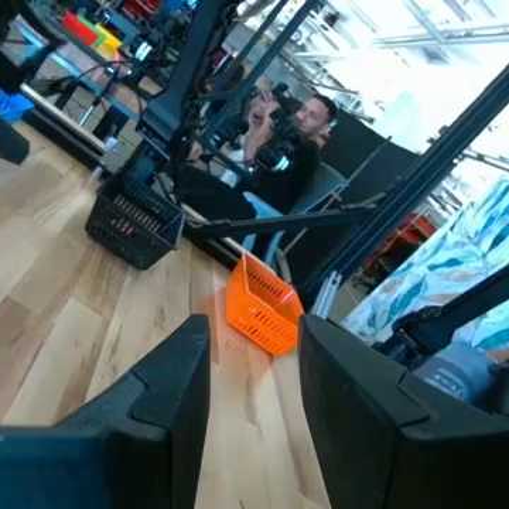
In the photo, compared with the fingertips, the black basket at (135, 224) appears higher.
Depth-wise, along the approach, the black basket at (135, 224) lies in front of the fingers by 41.3 cm.
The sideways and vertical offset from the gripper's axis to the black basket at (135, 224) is 10.7 cm left and 8.8 cm down.
